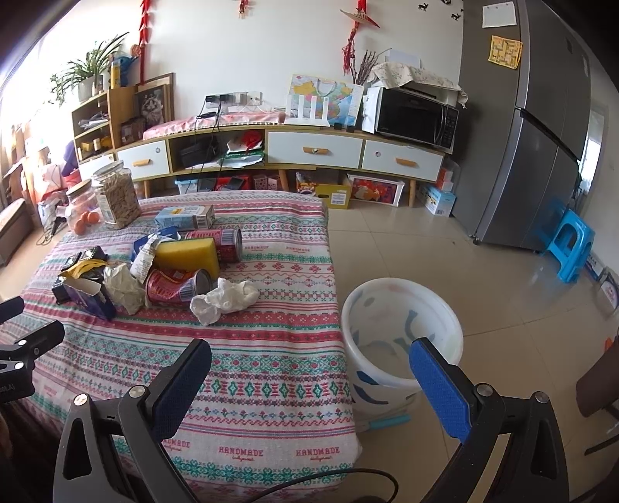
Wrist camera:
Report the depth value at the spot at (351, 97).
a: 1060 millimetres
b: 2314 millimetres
a
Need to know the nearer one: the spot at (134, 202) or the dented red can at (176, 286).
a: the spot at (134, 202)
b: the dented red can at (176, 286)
b
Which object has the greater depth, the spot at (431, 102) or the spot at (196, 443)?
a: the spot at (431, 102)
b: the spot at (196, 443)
a
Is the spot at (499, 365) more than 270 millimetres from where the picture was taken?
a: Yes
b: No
a
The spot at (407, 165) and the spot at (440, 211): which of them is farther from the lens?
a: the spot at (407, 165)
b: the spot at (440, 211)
b
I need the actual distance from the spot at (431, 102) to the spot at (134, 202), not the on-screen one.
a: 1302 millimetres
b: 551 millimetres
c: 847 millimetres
a
